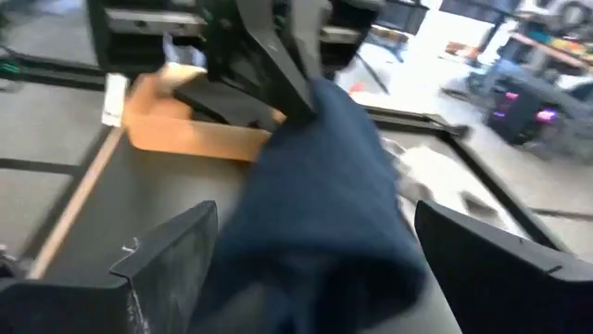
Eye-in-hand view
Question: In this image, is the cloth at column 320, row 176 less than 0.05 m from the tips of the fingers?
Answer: yes

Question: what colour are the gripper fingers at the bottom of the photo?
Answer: black

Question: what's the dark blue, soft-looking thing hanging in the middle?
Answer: a piece of fabric, maybe a garment

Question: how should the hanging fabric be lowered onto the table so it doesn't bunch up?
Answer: slowly, letting the bottom edge touch first

